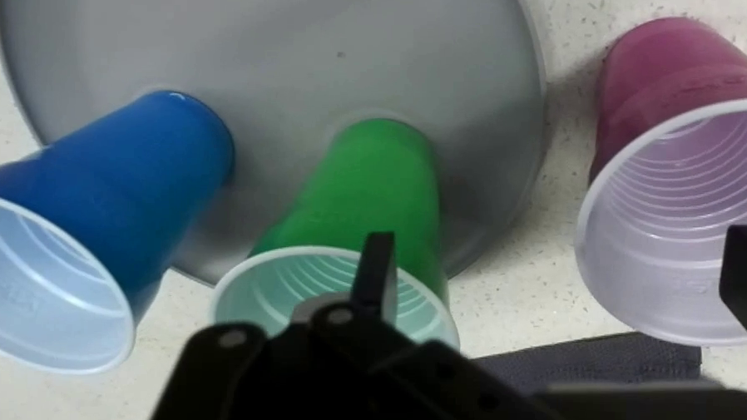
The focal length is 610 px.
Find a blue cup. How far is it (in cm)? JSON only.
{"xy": [38, 213], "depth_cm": 20.4}
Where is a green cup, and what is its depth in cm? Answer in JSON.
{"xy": [368, 194], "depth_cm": 23.5}
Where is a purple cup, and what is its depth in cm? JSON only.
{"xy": [726, 152], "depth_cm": 26.2}
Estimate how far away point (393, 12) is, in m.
0.274
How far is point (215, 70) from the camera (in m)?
0.300
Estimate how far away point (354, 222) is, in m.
0.215
